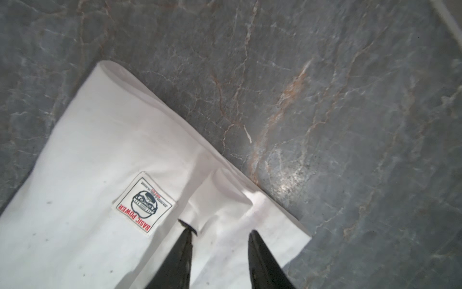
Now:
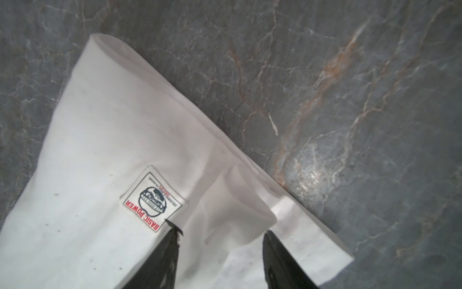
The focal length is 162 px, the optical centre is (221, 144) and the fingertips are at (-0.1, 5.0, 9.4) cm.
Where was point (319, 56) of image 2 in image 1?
[280, 82]
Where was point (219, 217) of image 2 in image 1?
[207, 213]
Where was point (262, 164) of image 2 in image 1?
[239, 166]
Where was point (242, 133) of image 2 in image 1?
[223, 142]
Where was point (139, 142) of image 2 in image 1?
[133, 151]
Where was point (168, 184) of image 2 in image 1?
[159, 187]
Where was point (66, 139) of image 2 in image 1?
[63, 150]
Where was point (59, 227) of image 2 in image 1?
[47, 236]
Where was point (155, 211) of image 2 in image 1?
[147, 213]
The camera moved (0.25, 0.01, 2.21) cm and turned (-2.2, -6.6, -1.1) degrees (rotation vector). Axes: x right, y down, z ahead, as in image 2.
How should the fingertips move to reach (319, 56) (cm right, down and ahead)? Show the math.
Match in image 1: (280, 82)
Lens distortion: small
Corrected for the turn = (280, 82) rotated by (2.2, 6.6, 1.1) degrees = (305, 73)
Disparity in y = 73 - 56 = 17 px
Pixels from centre = 73 - 144 = -71 px
Depth = (focal length · move down - pixels from centre · move ahead) / disparity = (162 · 0.01 - (-71) · 2.21) / 17 = (1.62 - (-156.91)) / 17 = 158.53 / 17 = 9.3 cm
Right of the camera ≈ 5.7 cm
Down from the camera ≈ -4.8 cm
Offset = (right, down, depth) - fingertips = (5.7, -4.8, 9.3) - (-0.1, 5.0, 9.4) = (5.8, -9.8, -0.1) cm
If I closed now, would that point be between the fingertips? no
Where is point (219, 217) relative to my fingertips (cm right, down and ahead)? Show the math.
Match in image 1: (207, 213)
Lens distortion: small
Corrected for the turn = (207, 213) rotated by (2.2, 6.6, 1.1) degrees = (225, 205)
Disparity in y = 205 - 217 = -12 px
Pixels from centre = 205 - 144 = 61 px
Depth = (focal length · move down - pixels from centre · move ahead) / disparity = (162 · 0.01 - 61 · 2.21) / (-12) = (1.62 - 134.81) / (-12) = -133.19 / (-12) = 11.1 cm
Right of the camera ≈ -0.1 cm
Down from the camera ≈ 4.7 cm
Offset = (right, down, depth) - fingertips = (-0.1, 4.7, 11.1) - (-0.1, 5.0, 9.4) = (0.0, -0.3, 1.7) cm
If I closed now, would that point be between the fingertips? no
